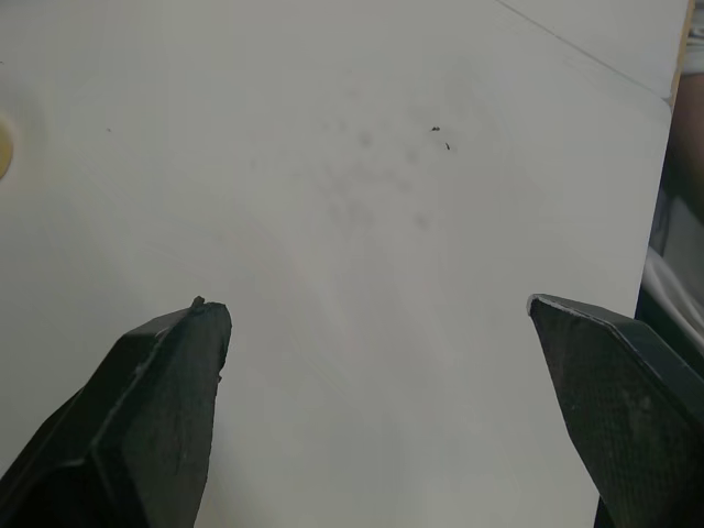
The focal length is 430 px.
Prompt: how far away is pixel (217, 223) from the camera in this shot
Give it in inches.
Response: 6.9 in.

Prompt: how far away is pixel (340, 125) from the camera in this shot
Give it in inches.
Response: 8.1 in.

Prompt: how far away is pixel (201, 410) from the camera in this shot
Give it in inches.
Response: 3.2 in.

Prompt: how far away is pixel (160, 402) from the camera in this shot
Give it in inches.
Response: 2.5 in.

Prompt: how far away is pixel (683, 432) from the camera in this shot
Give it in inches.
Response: 2.2 in.

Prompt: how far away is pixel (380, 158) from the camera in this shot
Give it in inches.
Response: 8.1 in.

